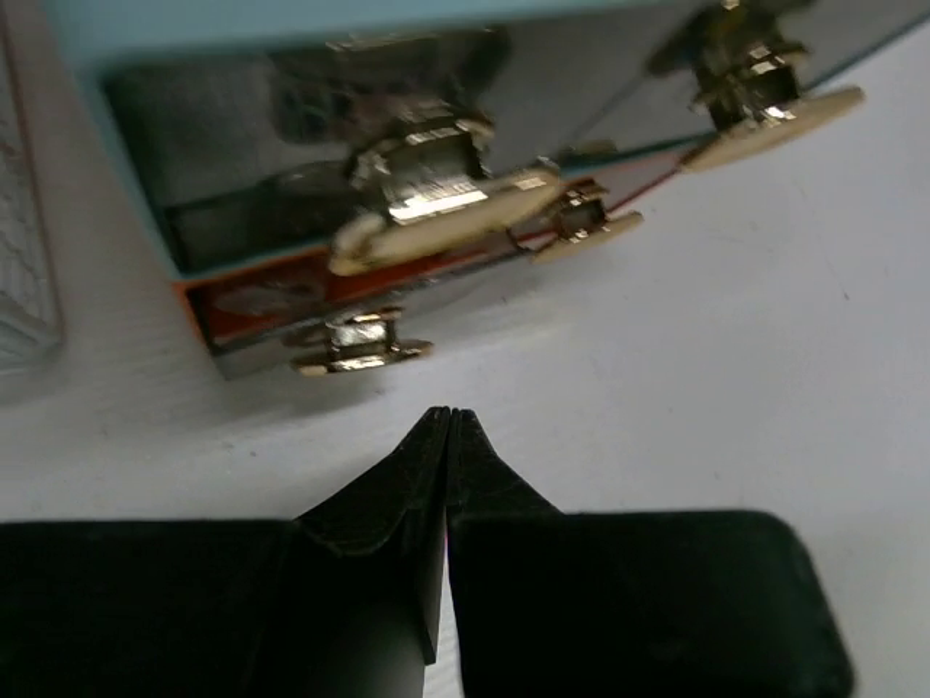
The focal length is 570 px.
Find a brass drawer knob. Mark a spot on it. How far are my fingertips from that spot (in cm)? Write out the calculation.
Where the fingertips would meet: pixel (446, 419), depth ≈ 14.9 cm
Brass drawer knob: pixel (364, 342), depth ≈ 15.2 cm
Ahead = object depth − fingertip depth = 15.2 − 14.9 = 0.3 cm
Right of the fingertips ≈ -2.2 cm
Down from the fingertips ≈ -2.0 cm
Straight-line distance = √(ahead² + right² + down²) = √(0.3² + (-2.2)² + (-2.0)²) = 3.0 cm
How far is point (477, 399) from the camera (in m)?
0.210
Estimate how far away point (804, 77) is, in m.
0.133
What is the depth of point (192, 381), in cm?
17.7
